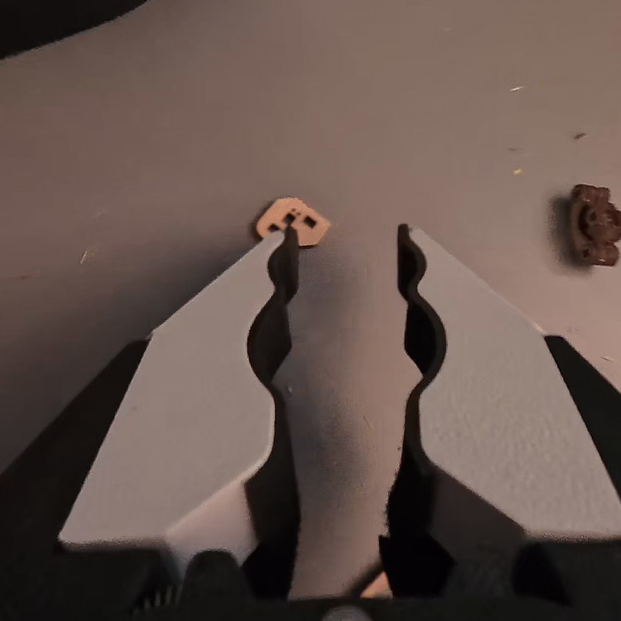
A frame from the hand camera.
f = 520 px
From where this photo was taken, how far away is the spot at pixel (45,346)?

The spot at pixel (45,346) sits about 15.1 centimetres away.

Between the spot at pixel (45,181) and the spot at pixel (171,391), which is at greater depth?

I think the spot at pixel (45,181).

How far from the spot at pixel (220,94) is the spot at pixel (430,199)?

About 8.2 centimetres.

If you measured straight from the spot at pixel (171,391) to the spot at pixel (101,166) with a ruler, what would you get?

It's about 10.7 centimetres.

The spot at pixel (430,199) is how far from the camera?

It's roughly 18.4 centimetres from the lens.

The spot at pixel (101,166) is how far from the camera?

I'd estimate 16.6 centimetres.

